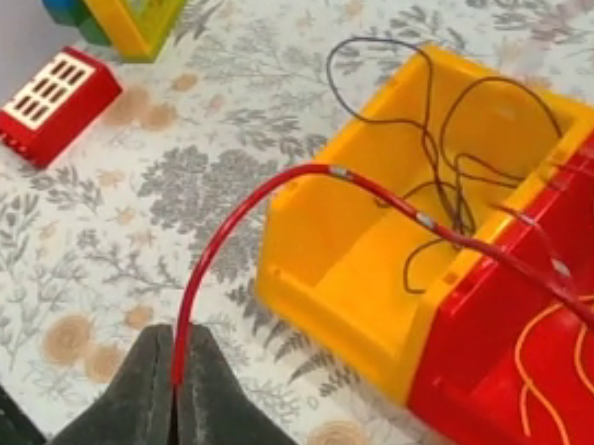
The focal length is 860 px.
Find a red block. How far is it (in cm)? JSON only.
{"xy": [75, 88], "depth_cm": 71.4}
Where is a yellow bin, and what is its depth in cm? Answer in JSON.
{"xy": [338, 253], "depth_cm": 54.5}
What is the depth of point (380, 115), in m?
0.505
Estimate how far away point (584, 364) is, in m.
0.447
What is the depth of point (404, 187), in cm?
55.1
